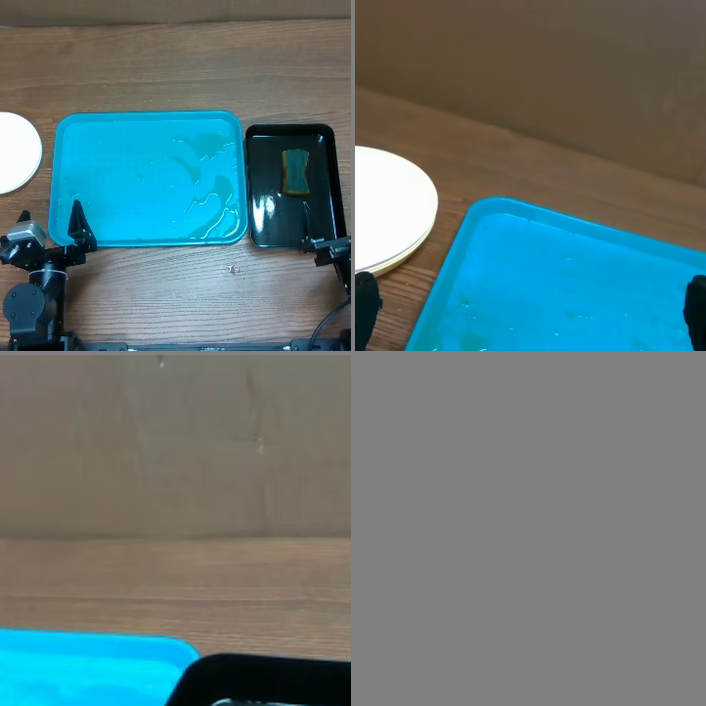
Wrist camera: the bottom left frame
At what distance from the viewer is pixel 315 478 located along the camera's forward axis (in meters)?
0.59

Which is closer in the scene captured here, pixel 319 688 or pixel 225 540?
pixel 319 688

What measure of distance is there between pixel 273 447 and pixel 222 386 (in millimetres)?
91

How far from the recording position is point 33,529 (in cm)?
78.7

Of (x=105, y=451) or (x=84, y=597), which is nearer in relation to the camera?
(x=84, y=597)

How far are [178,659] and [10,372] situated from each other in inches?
17.83

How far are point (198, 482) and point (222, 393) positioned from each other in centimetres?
11.6

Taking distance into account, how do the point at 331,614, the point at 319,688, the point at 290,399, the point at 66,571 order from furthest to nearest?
1. the point at 66,571
2. the point at 290,399
3. the point at 331,614
4. the point at 319,688

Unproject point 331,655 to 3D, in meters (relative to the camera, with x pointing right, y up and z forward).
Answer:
(0.127, -0.102, 0.395)

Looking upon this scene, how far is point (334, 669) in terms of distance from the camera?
323 mm

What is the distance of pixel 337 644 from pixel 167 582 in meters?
0.22

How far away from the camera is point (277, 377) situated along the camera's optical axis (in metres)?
0.56

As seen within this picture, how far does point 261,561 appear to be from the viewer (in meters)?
0.58

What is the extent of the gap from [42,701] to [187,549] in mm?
293

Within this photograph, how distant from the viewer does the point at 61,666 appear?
1.474ft

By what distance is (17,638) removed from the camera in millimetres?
491

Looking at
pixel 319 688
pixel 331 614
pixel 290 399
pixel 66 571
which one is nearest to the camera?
pixel 319 688

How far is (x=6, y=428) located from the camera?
723 millimetres

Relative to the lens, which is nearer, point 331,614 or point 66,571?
point 331,614

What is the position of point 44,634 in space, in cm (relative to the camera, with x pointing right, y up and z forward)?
(-11.7, -9.6, 48.2)

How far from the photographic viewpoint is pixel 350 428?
553 mm

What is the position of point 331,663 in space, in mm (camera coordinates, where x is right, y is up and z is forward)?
(104, -89, 323)

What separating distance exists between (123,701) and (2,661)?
5.68 inches
